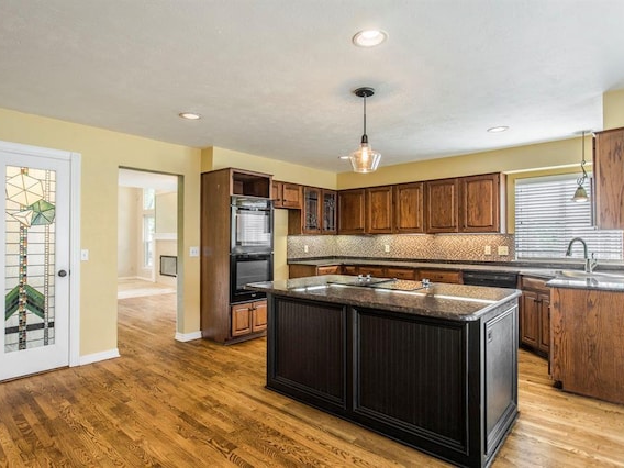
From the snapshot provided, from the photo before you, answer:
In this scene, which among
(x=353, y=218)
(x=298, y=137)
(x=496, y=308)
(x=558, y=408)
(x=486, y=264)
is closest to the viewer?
(x=496, y=308)

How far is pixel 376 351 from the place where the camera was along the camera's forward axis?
253 centimetres

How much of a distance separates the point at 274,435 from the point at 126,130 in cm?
343

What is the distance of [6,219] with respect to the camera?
11.2 feet

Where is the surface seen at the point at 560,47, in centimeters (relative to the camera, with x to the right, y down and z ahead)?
(154, -116, 237)

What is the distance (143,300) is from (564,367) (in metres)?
7.19

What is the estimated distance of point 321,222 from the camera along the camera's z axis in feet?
20.9

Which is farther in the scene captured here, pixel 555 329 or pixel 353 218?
pixel 353 218

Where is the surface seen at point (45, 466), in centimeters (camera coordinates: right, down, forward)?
(-155, 135, 214)

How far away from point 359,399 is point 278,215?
3.82 m

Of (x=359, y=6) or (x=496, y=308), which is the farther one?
(x=496, y=308)

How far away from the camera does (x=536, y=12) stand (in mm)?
1996

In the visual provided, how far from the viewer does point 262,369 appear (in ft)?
12.3

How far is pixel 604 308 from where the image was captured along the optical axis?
3067 mm

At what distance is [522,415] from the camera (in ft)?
9.24

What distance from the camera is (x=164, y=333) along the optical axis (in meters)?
5.14

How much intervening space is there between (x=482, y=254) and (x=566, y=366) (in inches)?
94.1

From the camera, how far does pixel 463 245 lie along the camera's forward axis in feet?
18.5

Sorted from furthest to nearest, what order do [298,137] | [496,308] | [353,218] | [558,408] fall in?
[353,218]
[298,137]
[558,408]
[496,308]

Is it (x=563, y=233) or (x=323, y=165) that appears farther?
(x=323, y=165)

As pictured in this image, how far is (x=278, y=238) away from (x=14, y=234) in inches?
135

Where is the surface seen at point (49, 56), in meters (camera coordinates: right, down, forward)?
(-1.71, -1.15, 2.39)

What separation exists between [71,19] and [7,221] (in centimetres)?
234
